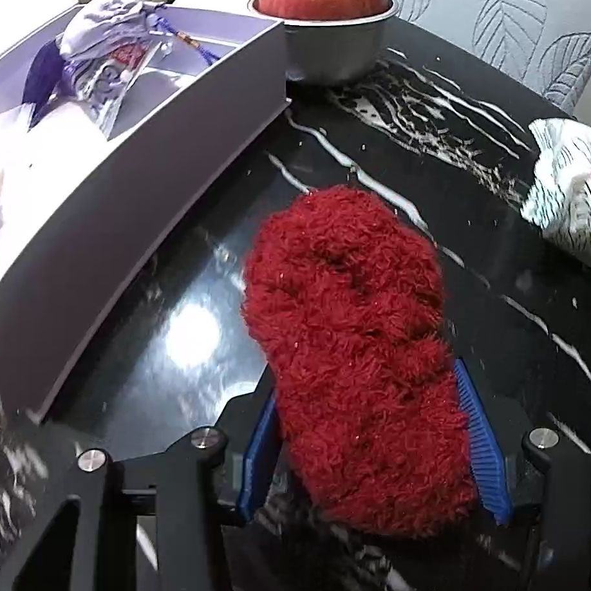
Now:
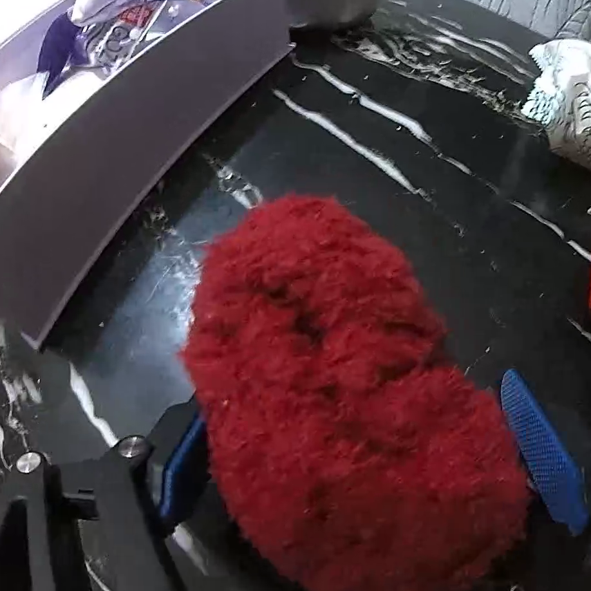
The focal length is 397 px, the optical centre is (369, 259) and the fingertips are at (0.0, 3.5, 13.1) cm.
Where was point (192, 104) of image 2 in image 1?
[188, 174]
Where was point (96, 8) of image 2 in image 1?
[86, 44]
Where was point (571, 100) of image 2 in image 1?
[570, 198]
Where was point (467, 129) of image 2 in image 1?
[462, 214]
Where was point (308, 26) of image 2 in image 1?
[306, 81]
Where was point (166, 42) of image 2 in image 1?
[171, 107]
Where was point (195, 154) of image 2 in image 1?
[190, 229]
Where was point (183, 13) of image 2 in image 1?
[178, 55]
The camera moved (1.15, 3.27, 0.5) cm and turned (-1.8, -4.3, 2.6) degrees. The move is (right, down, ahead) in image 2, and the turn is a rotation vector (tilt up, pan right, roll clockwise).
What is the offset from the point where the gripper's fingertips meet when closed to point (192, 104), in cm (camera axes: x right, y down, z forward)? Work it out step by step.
In image 1: (188, 174)
Lens distortion: too large to triangulate
Depth ≈ 16.5 cm
Right of the camera ≈ -8.4 cm
Down from the camera ≈ -7.4 cm
Offset = (right, down, depth) − fingertips = (-8.4, -7.4, 16.5) − (0.0, 3.5, 13.1) = (-8.4, -10.9, 3.4) cm
Between the fingers? no
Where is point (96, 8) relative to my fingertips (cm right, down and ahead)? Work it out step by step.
In image 1: (86, 44)
Lens distortion: too large to triangulate
Depth ≈ 16.4 cm
Right of the camera ≈ -17.0 cm
Down from the camera ≈ -15.6 cm
Offset = (right, down, depth) − fingertips = (-17.0, -15.6, 16.4) − (0.0, 3.5, 13.1) = (-17.0, -19.1, 3.3) cm
Between the fingers? no
